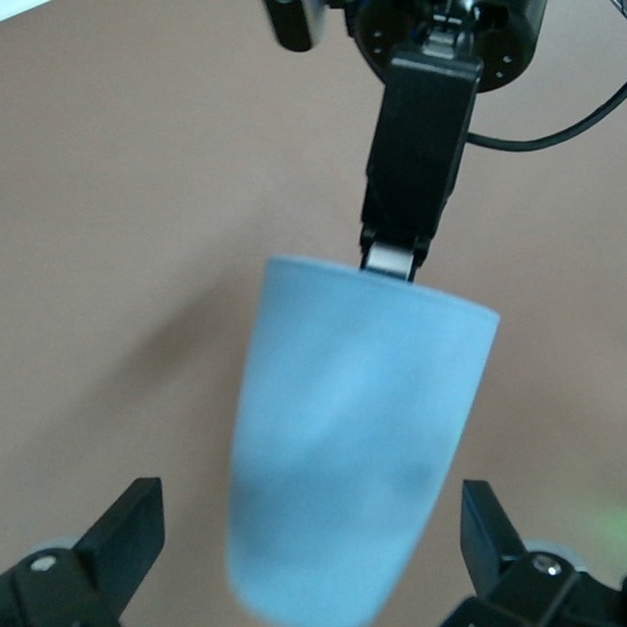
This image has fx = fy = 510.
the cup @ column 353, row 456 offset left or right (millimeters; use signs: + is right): 15
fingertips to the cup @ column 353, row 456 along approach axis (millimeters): 93
